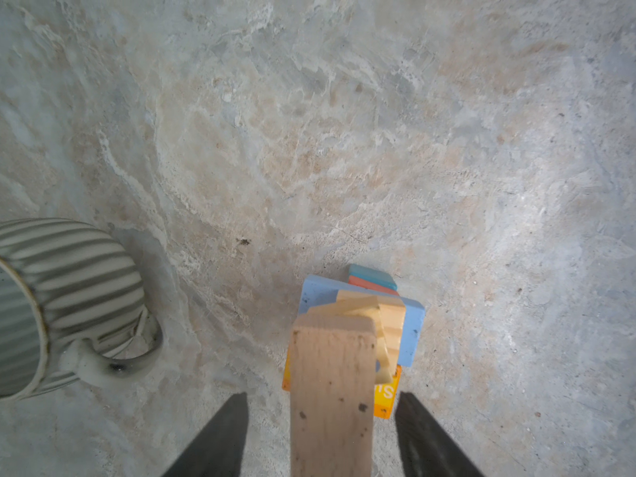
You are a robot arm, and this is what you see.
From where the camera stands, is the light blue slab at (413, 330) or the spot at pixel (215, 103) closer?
the light blue slab at (413, 330)
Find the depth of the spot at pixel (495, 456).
about 184 millimeters
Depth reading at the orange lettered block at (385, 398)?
about 129 millimeters
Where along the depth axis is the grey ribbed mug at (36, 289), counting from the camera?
about 137 millimeters
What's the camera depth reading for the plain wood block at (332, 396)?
about 88 millimeters
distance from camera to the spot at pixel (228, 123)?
about 193 millimeters
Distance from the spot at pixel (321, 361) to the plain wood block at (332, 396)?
about 12 millimeters
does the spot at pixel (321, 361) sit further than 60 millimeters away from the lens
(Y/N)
Y
